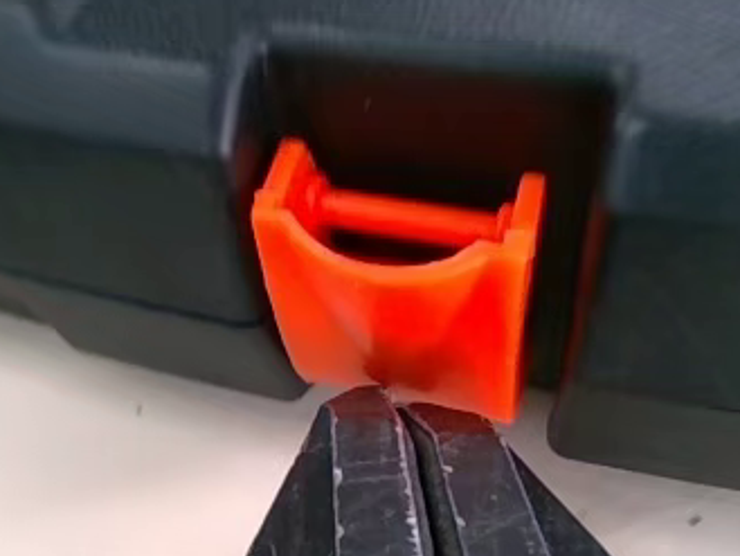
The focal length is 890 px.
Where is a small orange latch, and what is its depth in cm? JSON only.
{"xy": [401, 289], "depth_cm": 7.5}
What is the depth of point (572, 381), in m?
0.097
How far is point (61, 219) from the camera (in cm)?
9.7
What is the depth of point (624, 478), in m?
0.114
